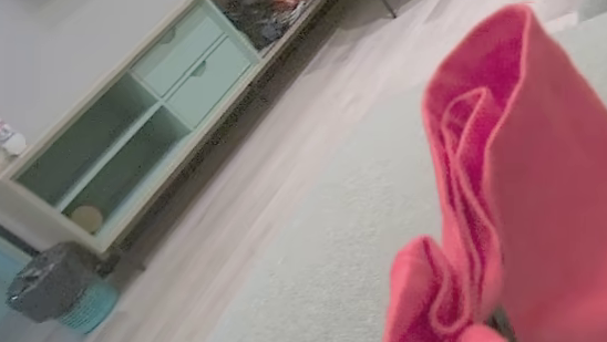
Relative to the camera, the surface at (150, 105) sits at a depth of 261cm.
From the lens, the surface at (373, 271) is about 38cm away.
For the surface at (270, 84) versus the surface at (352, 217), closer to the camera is the surface at (352, 217).
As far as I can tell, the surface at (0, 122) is 245cm from the camera.
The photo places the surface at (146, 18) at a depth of 261cm.
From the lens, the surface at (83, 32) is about 253cm away.
